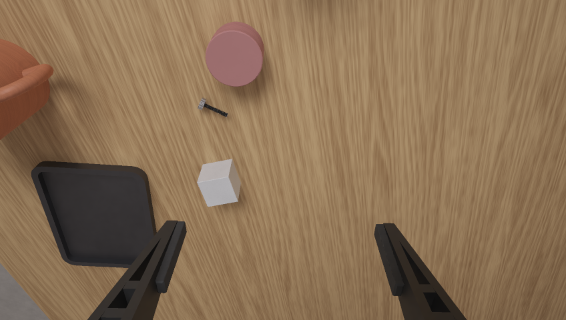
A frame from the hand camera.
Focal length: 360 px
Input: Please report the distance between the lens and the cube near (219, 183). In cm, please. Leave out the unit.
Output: 37.7
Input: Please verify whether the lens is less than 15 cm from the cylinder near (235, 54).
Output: No.
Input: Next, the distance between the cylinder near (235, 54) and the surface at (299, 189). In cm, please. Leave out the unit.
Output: 18.1
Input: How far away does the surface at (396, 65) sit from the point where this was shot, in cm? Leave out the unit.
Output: 34.3
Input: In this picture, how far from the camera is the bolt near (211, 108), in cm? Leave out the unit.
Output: 35.9
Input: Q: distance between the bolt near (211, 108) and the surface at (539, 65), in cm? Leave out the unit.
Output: 31.6
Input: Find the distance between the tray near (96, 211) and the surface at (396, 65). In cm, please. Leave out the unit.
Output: 37.8
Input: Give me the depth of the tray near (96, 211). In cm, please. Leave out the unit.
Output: 43.9
